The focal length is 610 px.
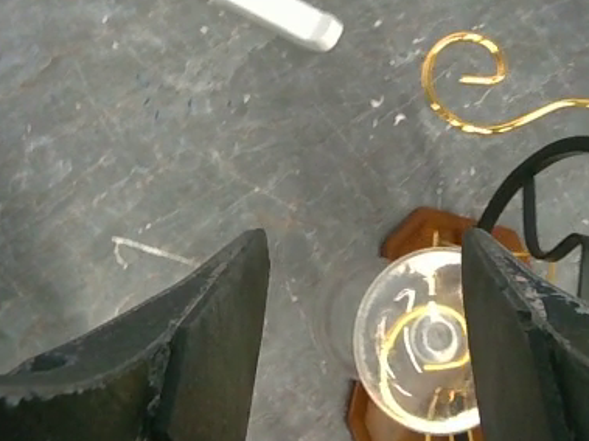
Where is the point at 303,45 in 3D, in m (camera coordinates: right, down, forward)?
(0.008, -0.151, 0.515)

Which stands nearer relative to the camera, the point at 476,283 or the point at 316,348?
the point at 476,283

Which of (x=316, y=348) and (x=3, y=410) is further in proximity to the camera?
(x=316, y=348)

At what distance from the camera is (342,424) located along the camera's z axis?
1.629ft

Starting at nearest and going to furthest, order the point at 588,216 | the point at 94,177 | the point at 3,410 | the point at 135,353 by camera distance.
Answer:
the point at 3,410
the point at 135,353
the point at 94,177
the point at 588,216

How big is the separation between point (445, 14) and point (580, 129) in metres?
0.168

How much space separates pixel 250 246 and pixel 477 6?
1.597 ft

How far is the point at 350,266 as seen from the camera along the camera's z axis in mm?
508

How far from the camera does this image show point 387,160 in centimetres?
51.8

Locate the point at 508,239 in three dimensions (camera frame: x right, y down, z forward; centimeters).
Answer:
(18.6, 1.7, 51.3)

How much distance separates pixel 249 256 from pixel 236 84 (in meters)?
0.402

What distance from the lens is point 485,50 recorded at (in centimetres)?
53.6

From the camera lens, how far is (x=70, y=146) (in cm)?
49.5

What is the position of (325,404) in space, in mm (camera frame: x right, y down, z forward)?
(26, 145, 497)

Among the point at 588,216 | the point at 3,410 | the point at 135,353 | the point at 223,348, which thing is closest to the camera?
the point at 3,410

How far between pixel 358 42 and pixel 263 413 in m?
0.318

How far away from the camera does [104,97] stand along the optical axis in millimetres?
500

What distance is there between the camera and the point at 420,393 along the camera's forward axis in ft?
0.768

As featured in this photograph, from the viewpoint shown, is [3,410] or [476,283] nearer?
[3,410]

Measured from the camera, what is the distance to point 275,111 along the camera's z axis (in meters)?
0.512

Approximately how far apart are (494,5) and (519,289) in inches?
20.19

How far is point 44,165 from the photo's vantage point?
492 millimetres

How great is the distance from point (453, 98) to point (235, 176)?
20.5cm
